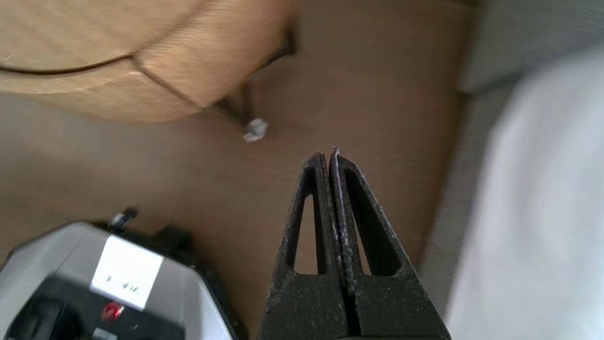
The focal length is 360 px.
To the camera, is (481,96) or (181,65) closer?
(181,65)

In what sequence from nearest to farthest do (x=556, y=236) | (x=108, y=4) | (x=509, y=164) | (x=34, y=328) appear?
1. (x=108, y=4)
2. (x=556, y=236)
3. (x=509, y=164)
4. (x=34, y=328)

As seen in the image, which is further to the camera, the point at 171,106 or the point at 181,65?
the point at 171,106

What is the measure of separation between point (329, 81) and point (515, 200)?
59.9 cm

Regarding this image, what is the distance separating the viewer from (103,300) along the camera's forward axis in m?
0.623

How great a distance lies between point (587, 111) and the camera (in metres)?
0.386

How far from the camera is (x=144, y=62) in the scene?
0.983 feet

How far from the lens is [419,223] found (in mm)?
896

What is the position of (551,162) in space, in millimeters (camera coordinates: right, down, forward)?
(285, -8, 406)

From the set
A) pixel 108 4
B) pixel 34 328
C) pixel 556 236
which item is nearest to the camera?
pixel 108 4

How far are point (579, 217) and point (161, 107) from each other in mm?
452

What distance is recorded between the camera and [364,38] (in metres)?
0.947

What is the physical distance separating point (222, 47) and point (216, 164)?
2.082 ft

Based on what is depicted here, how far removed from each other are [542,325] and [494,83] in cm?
42.4

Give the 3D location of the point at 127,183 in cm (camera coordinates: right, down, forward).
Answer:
(-47.8, 3.7, 95.4)

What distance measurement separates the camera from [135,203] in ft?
3.135

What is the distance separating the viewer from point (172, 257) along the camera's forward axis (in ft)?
2.163

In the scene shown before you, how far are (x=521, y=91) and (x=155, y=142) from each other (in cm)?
84.4

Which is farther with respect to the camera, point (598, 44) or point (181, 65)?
point (598, 44)

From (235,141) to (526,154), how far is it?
683mm

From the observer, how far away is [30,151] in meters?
0.892

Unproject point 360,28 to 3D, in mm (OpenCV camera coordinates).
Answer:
(154, -374, 950)

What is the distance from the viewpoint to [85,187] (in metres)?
0.890
